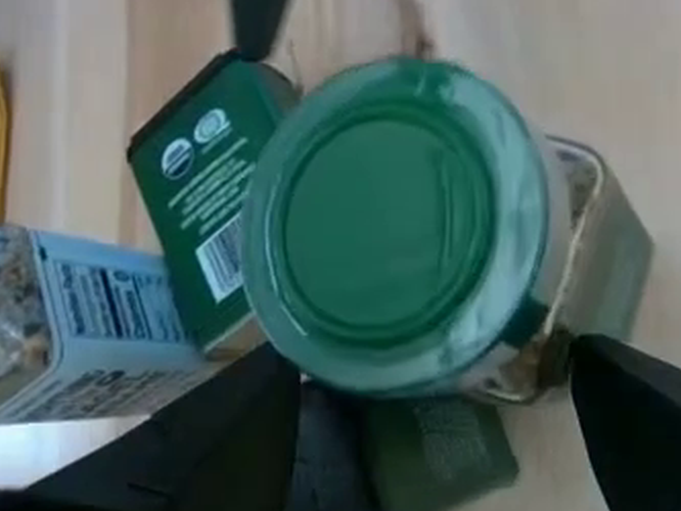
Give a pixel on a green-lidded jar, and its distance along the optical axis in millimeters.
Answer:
(407, 221), 83 millimeters

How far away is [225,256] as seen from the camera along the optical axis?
0.636 ft

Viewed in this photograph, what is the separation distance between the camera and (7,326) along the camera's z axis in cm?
15.8

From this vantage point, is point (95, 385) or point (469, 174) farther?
point (95, 385)

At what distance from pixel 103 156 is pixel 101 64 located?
0.043m

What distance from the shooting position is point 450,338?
3.10 inches

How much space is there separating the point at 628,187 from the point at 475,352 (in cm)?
11.5

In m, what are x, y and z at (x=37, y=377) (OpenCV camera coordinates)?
(-0.074, 0.030, 0.164)

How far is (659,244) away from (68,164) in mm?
239

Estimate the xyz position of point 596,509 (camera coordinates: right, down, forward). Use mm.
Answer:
(64, 64, 163)

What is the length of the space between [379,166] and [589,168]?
0.042 meters

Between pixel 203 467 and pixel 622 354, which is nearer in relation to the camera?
pixel 203 467

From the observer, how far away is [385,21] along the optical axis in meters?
0.218

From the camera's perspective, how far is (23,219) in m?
0.302

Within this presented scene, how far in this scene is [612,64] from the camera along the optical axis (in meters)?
0.178

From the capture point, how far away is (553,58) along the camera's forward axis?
18.7cm

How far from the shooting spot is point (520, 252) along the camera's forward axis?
77mm

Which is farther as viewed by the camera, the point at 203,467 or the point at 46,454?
the point at 46,454
